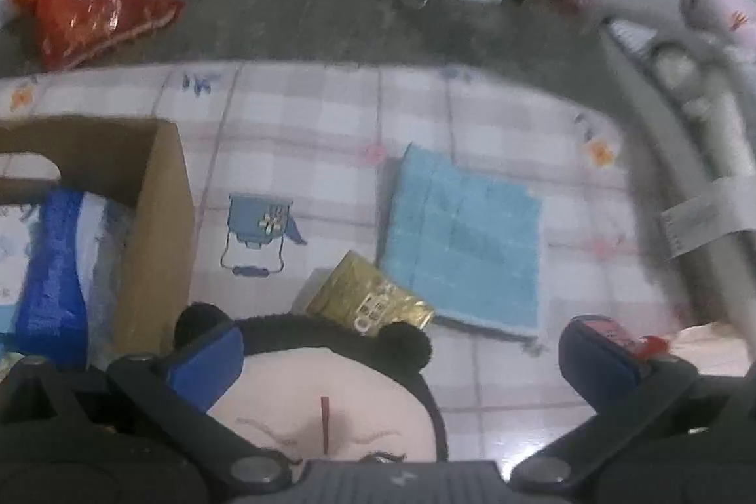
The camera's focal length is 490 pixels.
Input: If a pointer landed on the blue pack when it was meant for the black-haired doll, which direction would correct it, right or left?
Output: right
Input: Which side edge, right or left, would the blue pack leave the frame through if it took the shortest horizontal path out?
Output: left
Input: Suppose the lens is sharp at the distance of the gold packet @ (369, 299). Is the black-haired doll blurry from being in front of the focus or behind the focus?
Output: in front of the focus
